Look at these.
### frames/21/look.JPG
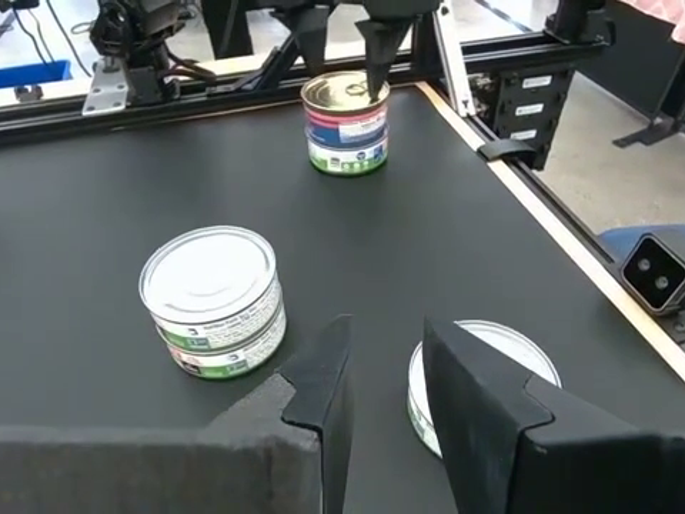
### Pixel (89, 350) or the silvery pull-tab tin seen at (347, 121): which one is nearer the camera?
Pixel (89, 350).

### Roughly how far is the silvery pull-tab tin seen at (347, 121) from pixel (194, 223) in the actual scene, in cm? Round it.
17 cm.

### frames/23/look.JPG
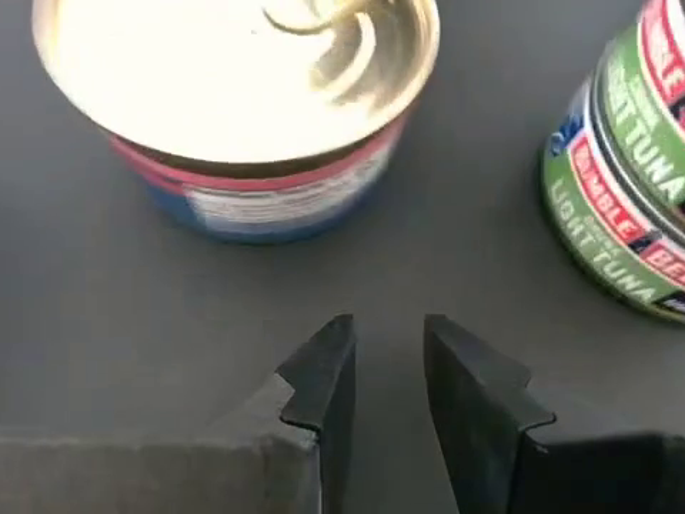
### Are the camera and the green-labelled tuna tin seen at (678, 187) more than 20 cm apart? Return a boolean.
False

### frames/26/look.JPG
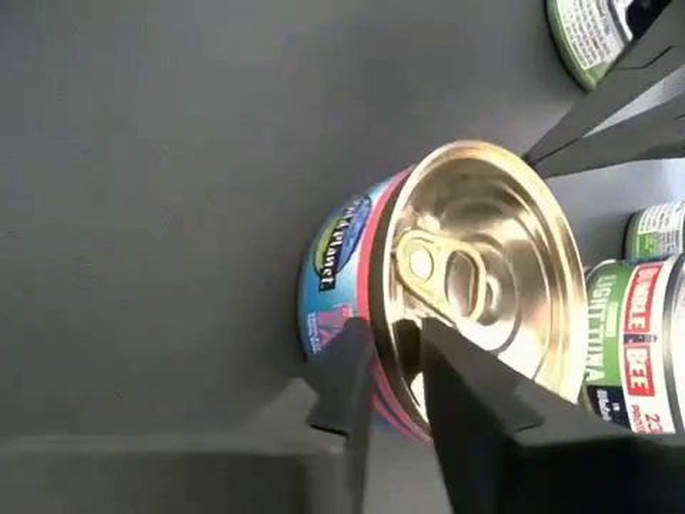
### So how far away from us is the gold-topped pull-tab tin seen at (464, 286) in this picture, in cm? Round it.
12 cm.

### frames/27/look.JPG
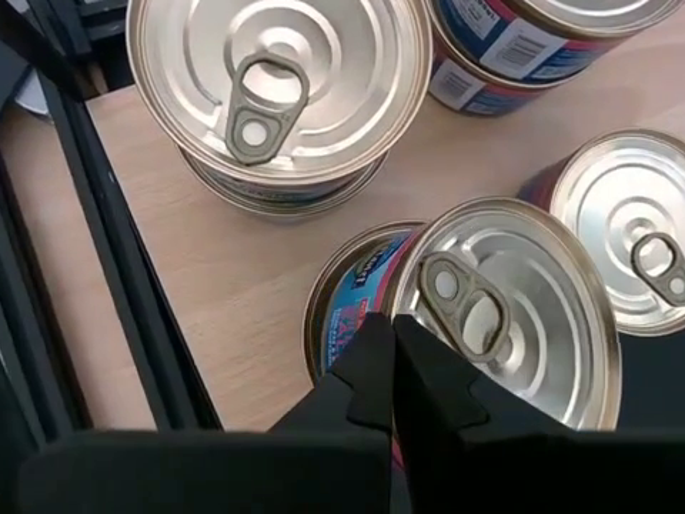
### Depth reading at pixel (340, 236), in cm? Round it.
22 cm.

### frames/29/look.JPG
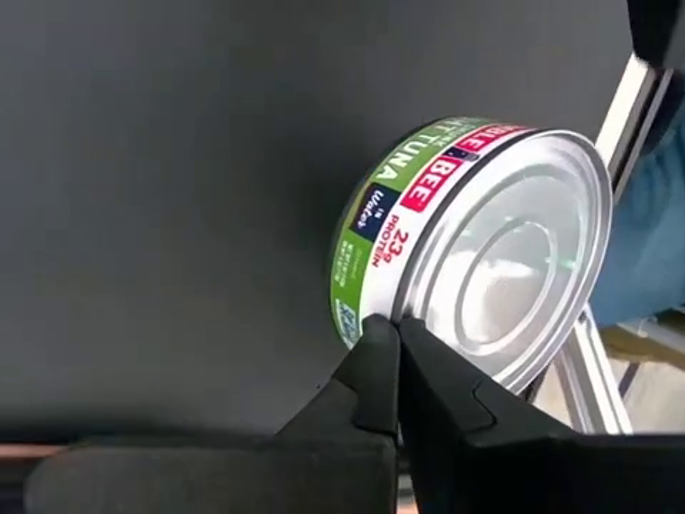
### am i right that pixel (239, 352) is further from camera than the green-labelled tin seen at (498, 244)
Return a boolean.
True

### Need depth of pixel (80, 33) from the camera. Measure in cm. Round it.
14 cm.

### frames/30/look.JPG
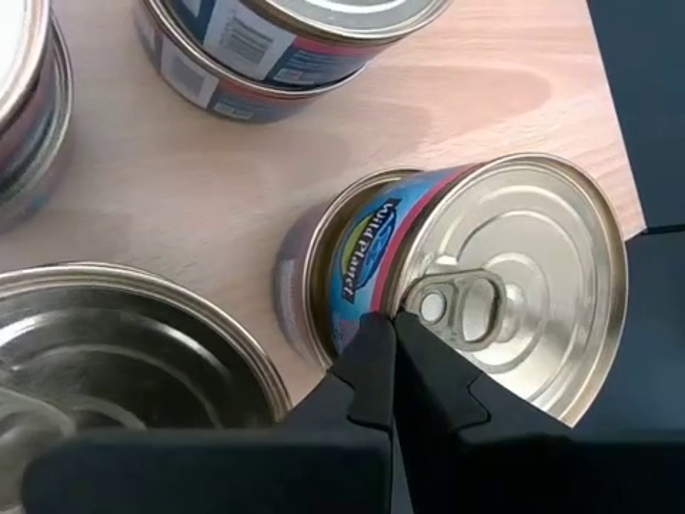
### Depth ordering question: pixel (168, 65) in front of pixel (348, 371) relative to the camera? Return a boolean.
False

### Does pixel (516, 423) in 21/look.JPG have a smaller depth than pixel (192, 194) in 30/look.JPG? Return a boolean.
True

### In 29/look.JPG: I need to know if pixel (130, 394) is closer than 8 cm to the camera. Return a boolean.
False

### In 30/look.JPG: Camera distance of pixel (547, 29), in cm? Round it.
26 cm.

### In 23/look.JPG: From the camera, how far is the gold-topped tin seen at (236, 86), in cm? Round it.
9 cm.

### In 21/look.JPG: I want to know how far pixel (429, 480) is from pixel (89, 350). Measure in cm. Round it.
25 cm.

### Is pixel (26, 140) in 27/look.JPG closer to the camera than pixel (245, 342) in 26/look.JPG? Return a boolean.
False

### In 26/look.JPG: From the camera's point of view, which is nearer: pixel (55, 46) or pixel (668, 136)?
Pixel (55, 46).

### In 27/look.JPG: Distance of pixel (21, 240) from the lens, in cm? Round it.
23 cm.

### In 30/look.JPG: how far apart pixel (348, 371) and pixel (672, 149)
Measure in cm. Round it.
43 cm.

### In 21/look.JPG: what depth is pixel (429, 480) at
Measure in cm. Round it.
26 cm.

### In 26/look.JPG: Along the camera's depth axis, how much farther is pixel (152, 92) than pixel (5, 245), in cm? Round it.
2 cm.

